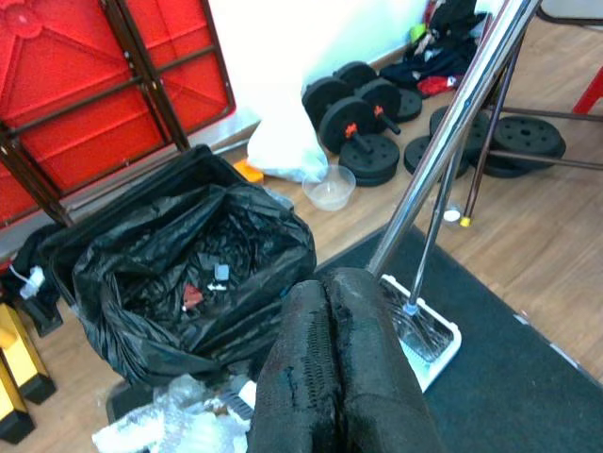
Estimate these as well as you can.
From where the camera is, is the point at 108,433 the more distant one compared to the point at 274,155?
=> No
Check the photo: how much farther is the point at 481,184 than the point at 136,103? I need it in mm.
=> 173 mm
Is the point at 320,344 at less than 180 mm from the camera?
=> Yes
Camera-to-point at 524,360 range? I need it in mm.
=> 820 mm
